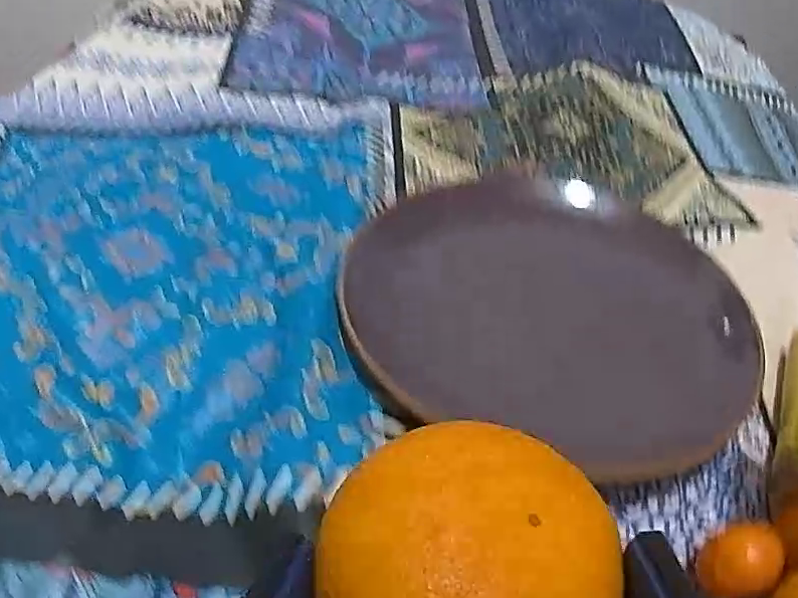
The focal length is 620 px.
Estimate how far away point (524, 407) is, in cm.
23.9
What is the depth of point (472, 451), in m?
0.11
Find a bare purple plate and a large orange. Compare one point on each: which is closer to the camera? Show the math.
Bare purple plate: at (536, 307), depth ~ 27.9 cm
Large orange: at (469, 556), depth ~ 9.8 cm
Compare the depths: 9.8 < 27.9
Closer: large orange
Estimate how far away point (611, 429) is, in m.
0.24
